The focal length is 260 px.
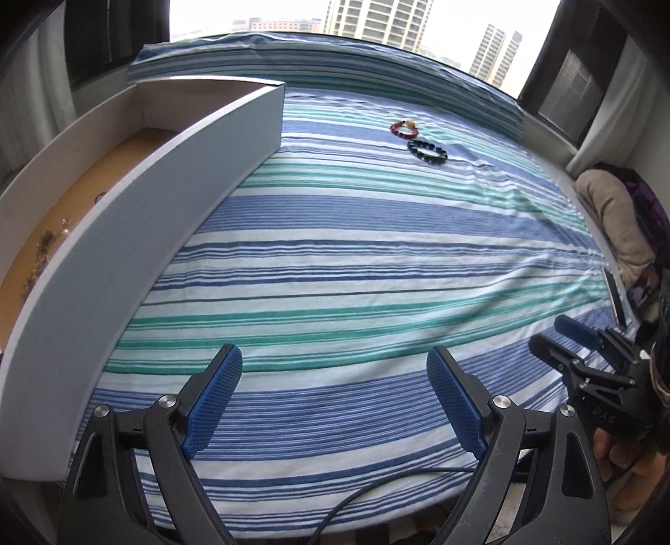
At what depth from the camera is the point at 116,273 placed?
14.3 centimetres

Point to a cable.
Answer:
[370,487]

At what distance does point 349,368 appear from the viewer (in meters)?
0.189

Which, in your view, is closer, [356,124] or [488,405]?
[488,405]

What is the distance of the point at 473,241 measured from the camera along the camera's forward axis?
29.2 centimetres

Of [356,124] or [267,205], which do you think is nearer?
[267,205]

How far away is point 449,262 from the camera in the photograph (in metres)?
0.267

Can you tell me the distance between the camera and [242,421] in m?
0.154

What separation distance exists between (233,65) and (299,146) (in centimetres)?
36.3

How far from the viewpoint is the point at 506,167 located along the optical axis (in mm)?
464

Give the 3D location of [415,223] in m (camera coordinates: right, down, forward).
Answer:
(0.097, -0.064, 0.288)

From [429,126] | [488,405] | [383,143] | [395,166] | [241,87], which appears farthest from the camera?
[429,126]

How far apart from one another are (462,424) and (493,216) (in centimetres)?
36.6

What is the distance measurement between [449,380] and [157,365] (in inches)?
7.78

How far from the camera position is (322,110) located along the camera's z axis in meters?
0.424

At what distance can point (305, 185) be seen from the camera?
292 mm

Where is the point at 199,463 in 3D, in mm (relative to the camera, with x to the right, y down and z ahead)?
(-94, 130, 129)

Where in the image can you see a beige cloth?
(615,217)

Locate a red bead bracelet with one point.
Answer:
(404, 128)

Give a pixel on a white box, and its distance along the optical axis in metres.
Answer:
(138, 217), 0.147 metres

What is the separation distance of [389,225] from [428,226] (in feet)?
0.172

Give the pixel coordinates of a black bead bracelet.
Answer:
[426, 151]
